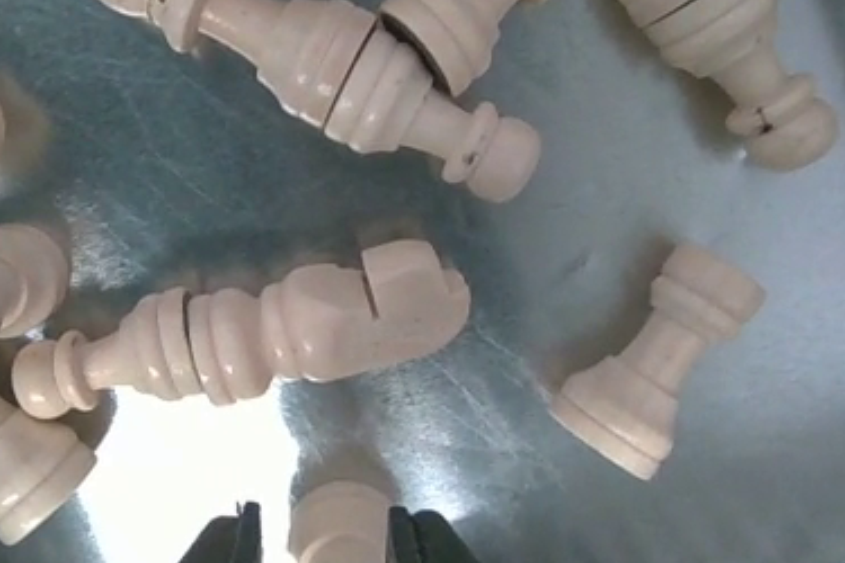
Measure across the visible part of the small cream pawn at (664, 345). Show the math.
Real size: about 3.1 cm
Edge pixels: (595, 450), (722, 259)
Apparent size = sqrt((722 - 595)^2 + (450 - 259)^2) = 229 px
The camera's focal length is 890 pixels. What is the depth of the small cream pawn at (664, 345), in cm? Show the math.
Distance from the camera = focal length * real size / apparent size = 890 * 3.1 / 229 = 12.0 cm
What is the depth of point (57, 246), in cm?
13.4
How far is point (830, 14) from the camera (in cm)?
12.3
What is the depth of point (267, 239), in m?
0.133
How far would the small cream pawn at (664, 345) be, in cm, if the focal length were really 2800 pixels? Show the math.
Distance from the camera = focal length * real size / apparent size = 2800 * 3.1 / 229 = 37.9 cm
